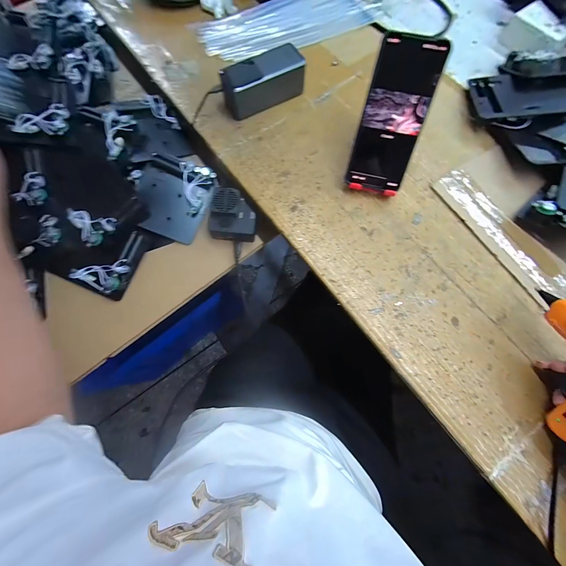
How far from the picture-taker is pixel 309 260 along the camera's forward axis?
354mm

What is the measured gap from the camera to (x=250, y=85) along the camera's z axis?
1.262 feet

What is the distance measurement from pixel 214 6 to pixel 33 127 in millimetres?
390

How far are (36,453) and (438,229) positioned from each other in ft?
1.563

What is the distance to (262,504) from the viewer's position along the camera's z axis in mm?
214

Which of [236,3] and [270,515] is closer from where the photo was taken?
[270,515]

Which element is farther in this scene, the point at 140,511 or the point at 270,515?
the point at 270,515

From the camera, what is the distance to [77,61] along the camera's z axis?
49.2 centimetres

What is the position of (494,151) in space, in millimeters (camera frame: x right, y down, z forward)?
(329, -204, 402)

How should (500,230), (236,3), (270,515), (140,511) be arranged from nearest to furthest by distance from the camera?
(140,511) → (270,515) → (500,230) → (236,3)

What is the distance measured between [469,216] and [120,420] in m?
1.256

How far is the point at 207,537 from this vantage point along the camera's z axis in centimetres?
17.0

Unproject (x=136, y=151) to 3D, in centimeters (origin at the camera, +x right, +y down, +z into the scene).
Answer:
(-24.6, -22.2, 43.7)

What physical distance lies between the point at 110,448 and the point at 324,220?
1138mm

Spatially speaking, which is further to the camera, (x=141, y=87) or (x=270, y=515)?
(x=141, y=87)

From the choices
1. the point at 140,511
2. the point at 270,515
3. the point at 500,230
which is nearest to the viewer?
the point at 140,511

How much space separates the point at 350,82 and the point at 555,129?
31.6 centimetres

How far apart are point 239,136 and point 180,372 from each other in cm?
95.1

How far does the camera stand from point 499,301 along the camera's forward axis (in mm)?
336

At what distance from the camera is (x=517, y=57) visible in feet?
1.395

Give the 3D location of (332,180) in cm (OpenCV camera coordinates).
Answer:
(7.4, -15.4, 38.9)

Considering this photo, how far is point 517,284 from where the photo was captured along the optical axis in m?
0.343

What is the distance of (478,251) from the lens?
355 mm
